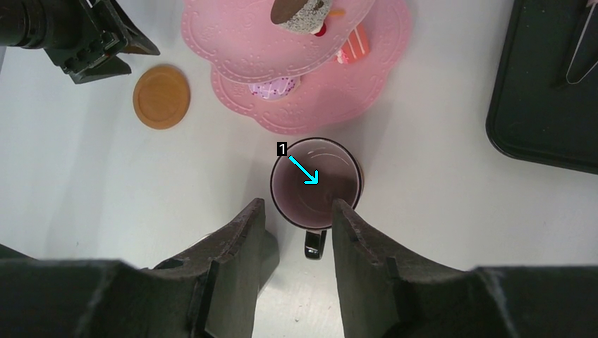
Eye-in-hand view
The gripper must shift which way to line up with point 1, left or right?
right
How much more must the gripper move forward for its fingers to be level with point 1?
about 14.4 centimetres
